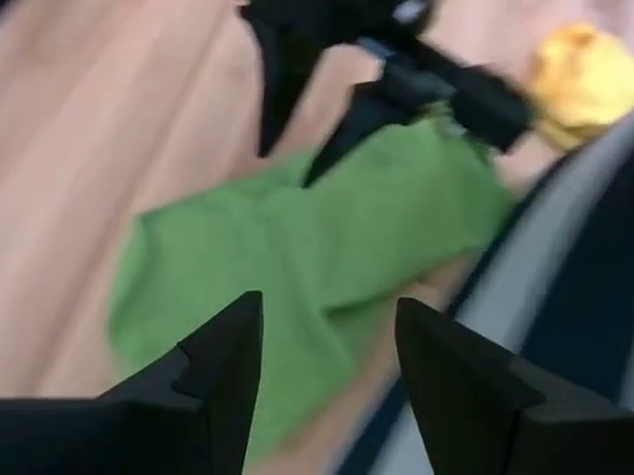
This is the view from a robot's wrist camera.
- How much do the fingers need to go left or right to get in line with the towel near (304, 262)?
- Around 0.1 centimetres left.
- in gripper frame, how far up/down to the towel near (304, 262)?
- It's 7.3 centimetres down in the gripper's frame.
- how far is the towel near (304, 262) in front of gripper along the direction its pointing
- Roughly 19.5 centimetres ahead of the tips.
